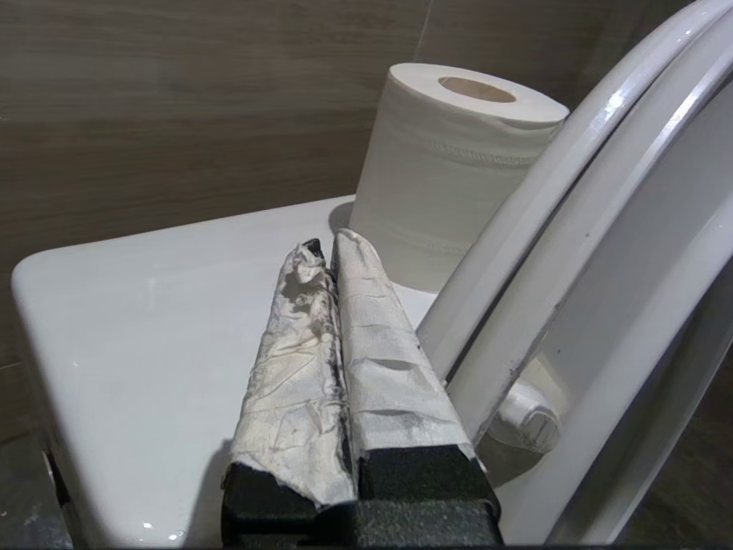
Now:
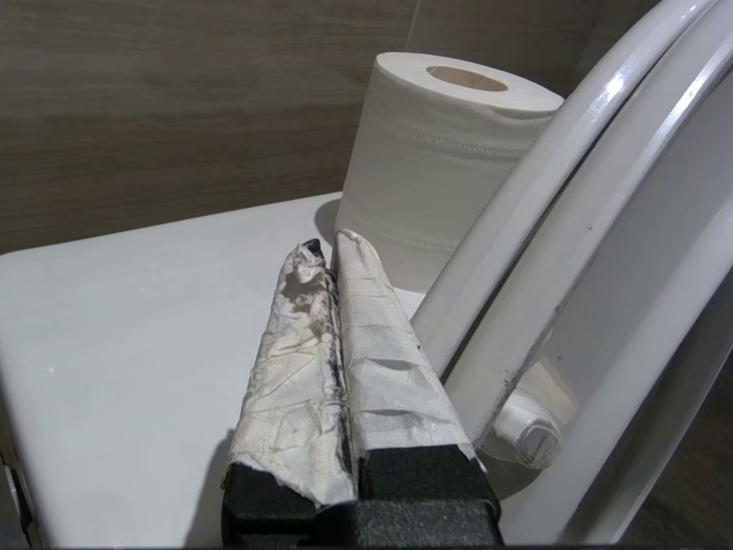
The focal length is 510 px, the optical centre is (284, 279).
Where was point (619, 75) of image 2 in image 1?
[621, 92]
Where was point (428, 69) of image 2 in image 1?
[439, 80]
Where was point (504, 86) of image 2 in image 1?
[512, 97]
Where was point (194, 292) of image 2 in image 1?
[217, 289]
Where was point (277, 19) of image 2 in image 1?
[293, 29]
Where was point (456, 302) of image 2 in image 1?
[467, 299]
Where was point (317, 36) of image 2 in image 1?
[331, 45]
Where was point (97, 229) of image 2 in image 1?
[119, 229]
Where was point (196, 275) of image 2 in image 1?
[218, 273]
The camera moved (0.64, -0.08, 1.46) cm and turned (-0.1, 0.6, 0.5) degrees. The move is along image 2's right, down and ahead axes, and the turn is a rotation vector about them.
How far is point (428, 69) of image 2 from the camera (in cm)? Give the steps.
Same point in image 1: (439, 80)
Lens distortion: small
Without the rotation = (439, 80) rotated by (0.1, -0.6, -0.5) degrees = (432, 78)
Parallax in y = 78 − 69 = 9 px, too small to triangulate
Depth ≈ 27.4 cm
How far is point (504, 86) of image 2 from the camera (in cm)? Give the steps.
Same point in image 1: (512, 97)
Lens distortion: small
Without the rotation = (512, 97) rotated by (0.1, -0.6, -0.5) degrees = (504, 95)
Parallax in y = 95 − 86 = 9 px, too small to triangulate
Depth ≈ 26.9 cm
